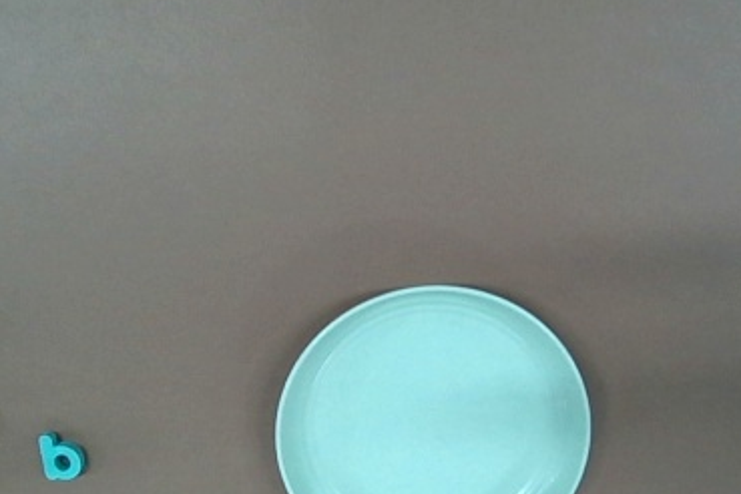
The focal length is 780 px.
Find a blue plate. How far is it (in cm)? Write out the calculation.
Location: (434, 424)
Endpoints: (278, 431), (589, 431)
Size in pixels = 589 − 278 = 311 px
Real size ≈ 19.8 cm
Depth = focal length × real size / size in pixels = 780 × 19.8 / 311 = 49.7 cm
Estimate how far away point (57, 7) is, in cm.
43.0
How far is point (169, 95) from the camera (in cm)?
44.7
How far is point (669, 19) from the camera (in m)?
0.445
